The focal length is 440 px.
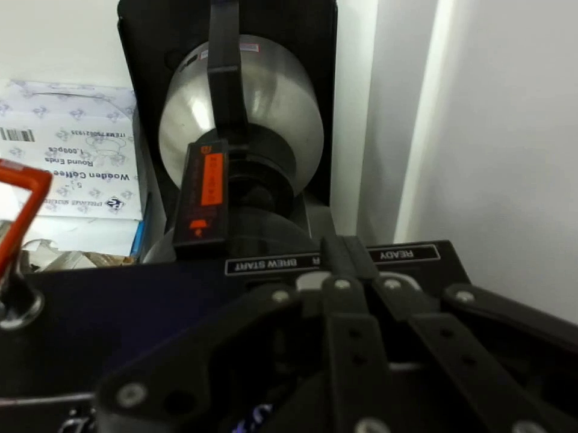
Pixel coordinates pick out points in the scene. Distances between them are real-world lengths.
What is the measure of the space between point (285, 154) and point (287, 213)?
5.3 cm

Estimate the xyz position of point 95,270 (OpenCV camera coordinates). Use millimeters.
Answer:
(-86, 24, 191)

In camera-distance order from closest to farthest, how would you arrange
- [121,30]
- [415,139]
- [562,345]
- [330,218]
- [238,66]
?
[562,345]
[238,66]
[415,139]
[121,30]
[330,218]

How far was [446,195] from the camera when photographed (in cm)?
37.7

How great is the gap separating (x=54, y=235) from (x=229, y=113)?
32.7 cm

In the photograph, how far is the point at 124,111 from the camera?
45.4 centimetres

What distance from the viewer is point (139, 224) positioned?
55.1 centimetres

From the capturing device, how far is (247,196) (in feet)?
1.22

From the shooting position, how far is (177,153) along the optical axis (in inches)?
16.66

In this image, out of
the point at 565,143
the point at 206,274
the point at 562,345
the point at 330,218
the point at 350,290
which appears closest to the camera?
the point at 562,345

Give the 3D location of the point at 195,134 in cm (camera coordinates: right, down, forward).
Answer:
(-8.6, -7.5, 39.8)

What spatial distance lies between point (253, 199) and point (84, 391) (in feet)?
0.79

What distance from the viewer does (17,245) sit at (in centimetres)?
14.6

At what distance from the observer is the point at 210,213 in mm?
206

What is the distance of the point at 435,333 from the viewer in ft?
0.33

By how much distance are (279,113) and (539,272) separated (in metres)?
0.24

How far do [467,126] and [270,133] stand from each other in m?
0.16

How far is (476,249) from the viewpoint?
343 mm

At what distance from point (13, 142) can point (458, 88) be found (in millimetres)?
434

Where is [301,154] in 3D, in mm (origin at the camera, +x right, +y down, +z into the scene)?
(11, -59, 422)

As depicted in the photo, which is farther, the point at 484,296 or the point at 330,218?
the point at 330,218

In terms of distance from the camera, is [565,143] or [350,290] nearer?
[350,290]

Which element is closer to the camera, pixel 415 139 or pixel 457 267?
pixel 457 267
